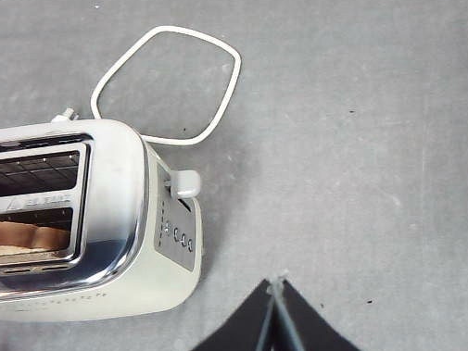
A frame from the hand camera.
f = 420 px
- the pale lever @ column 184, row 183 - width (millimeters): 32
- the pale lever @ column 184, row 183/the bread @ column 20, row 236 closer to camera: bread
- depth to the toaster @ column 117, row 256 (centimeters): 33
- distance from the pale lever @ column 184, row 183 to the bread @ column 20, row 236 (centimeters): 14
